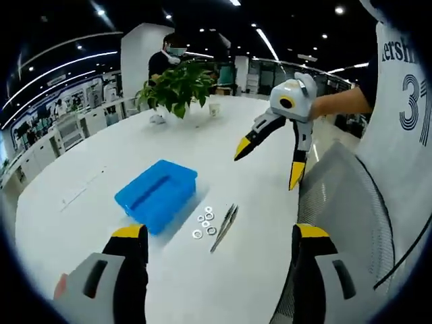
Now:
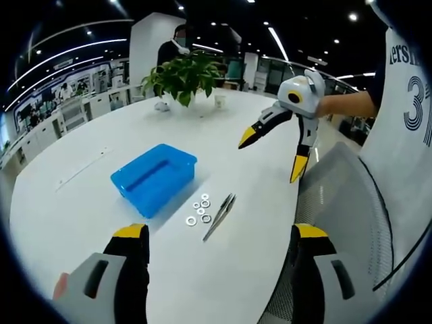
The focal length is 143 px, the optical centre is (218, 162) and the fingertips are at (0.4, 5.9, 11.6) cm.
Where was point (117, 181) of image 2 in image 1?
[121, 200]
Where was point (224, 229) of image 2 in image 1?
[229, 240]
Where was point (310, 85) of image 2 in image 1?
[302, 88]
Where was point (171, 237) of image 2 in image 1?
[179, 251]
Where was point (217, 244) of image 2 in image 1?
[224, 255]
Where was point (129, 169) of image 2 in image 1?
[131, 188]
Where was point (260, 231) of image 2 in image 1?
[264, 239]
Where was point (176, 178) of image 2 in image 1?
[178, 193]
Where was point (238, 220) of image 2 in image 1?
[242, 230]
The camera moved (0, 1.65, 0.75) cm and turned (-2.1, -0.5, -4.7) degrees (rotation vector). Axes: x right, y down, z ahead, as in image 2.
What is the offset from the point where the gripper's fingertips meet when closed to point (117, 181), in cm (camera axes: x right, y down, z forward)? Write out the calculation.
Match in image 1: (121, 200)
Lens distortion: too large to triangulate
Estimated depth ≈ 24.9 cm
Right of the camera ≈ -21.9 cm
Down from the camera ≈ 4.0 cm
From the fingertips = (right, down, depth) − fingertips = (-21.9, 4.0, 24.9) − (0.4, 5.9, 11.6) = (-22.3, -1.9, 13.3) cm
Would closing now pinch that exact spot? no
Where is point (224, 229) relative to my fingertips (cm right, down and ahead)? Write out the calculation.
Match in image 1: (229, 240)
Lens distortion: too large to triangulate
Estimated depth ≈ 23.5 cm
Right of the camera ≈ 1.0 cm
Down from the camera ≈ 11.9 cm
From the fingertips = (right, down, depth) − fingertips = (1.0, 11.9, 23.5) − (0.4, 5.9, 11.6) = (0.6, 6.0, 11.9) cm
Would closing now pinch that exact spot? no
